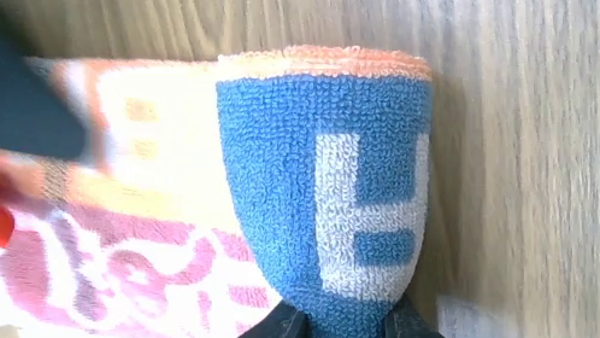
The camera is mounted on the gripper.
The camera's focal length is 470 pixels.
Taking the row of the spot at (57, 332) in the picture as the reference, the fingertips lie above it.
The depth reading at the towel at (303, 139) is 4 in.
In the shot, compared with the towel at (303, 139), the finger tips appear lower.
